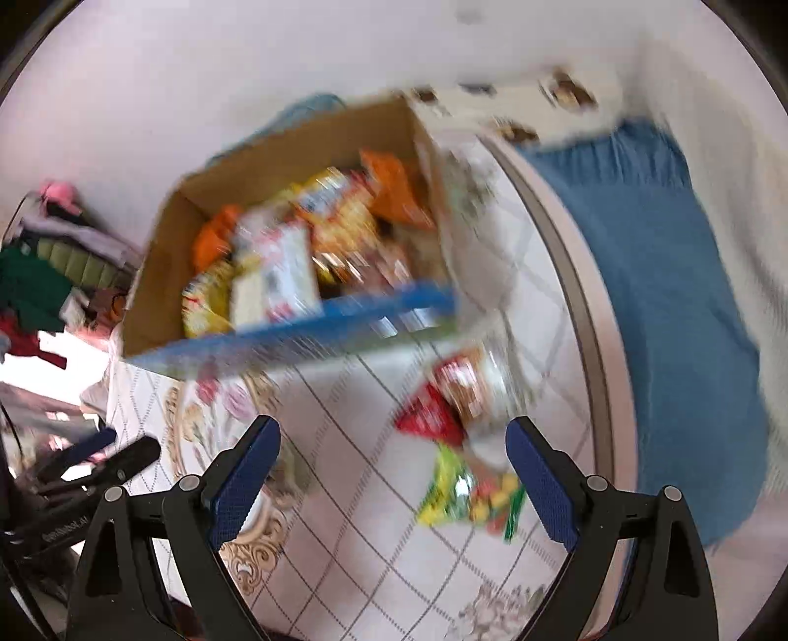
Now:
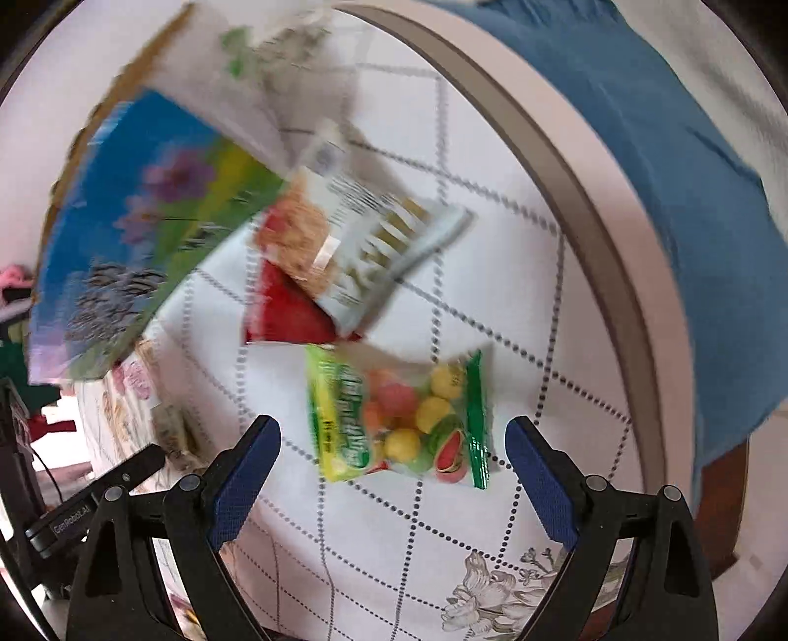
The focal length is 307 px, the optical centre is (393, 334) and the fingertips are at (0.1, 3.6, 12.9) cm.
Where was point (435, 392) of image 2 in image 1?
[502, 487]
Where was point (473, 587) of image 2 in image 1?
[477, 606]
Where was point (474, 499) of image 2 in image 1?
[501, 547]
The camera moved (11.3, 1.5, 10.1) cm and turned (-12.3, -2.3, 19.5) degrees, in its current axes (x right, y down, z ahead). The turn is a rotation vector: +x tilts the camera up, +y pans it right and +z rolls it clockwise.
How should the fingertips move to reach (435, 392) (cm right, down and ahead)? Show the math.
Match in image 1: (502, 487)
Lens distortion: too large to triangulate
Estimated depth ≈ 13.3 cm
Right of the camera = (x - centre x) · depth / focal length = (435 - 393) · 13.3 / 307 = 1.8 cm
Down from the camera = (y - centre y) · depth / focal length = (392 - 334) · 13.3 / 307 = 2.5 cm
Offset = (right, down, depth) - fingertips = (1.8, 2.5, 13.3) - (0.1, 3.6, 12.9) = (1.7, -1.1, 0.4) cm
Between the fingers? maybe
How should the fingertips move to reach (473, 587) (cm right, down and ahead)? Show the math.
Match in image 1: (477, 606)
Lens distortion: too large to triangulate
Estimated depth ≈ 13.4 cm
Right of the camera ≈ 4.8 cm
Down from the camera ≈ 15.4 cm
Offset = (right, down, depth) - fingertips = (4.8, 15.4, 13.4) - (0.1, 3.6, 12.9) = (4.7, 11.8, 0.5) cm
Between the fingers? no
